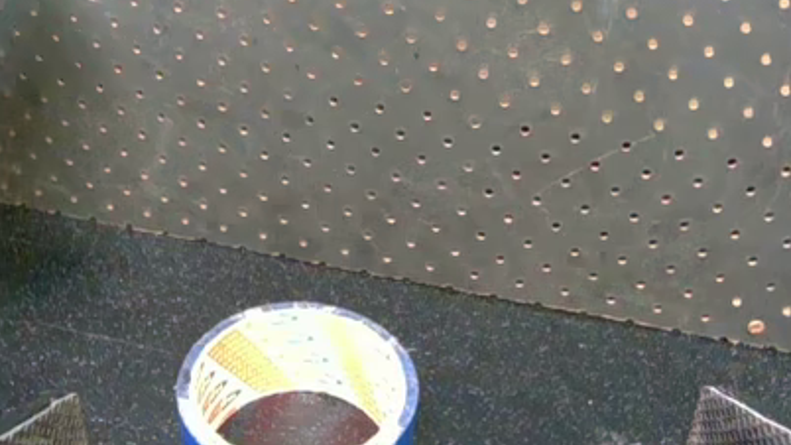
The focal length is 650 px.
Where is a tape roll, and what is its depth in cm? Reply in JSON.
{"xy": [300, 384], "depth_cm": 30.0}
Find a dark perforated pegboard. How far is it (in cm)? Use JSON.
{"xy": [632, 99], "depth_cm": 31.5}
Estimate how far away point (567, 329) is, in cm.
35.9
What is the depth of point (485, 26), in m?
0.317
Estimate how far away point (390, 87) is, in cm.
34.0
